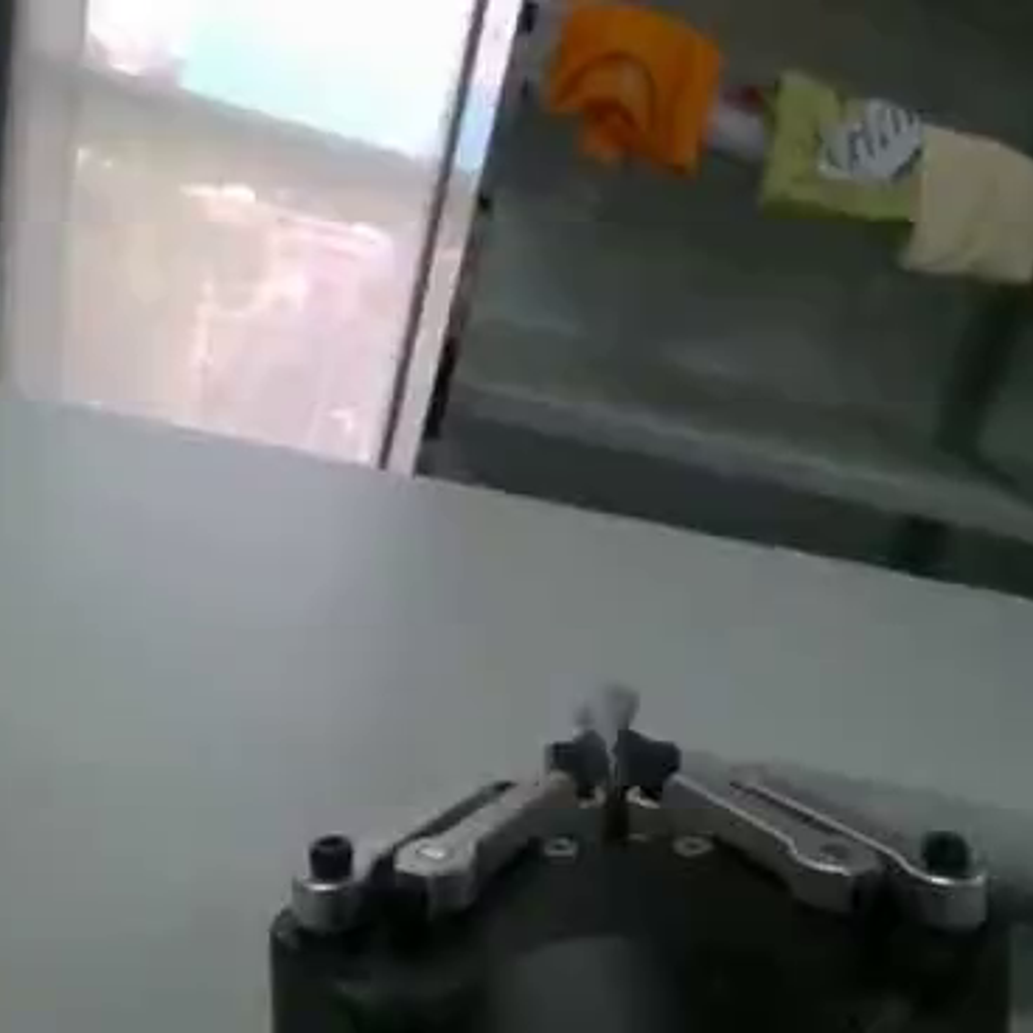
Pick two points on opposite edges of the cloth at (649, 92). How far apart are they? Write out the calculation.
True span: about 17.6 cm
Edges: (551, 65), (708, 109)
Span in the image = sqrt((708 - 551)^2 + (109 - 65)^2) = 163 px
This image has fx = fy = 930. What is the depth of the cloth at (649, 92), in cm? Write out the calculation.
Depth = focal length * true span / span in the image = 930 * 17.6 / 163 = 100.4 cm
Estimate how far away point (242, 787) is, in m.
0.263
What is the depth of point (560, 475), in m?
1.495
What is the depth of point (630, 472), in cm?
151.0
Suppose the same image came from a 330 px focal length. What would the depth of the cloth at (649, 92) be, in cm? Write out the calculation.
Depth = focal length * true span / span in the image = 330 * 17.6 / 163 = 35.6 cm
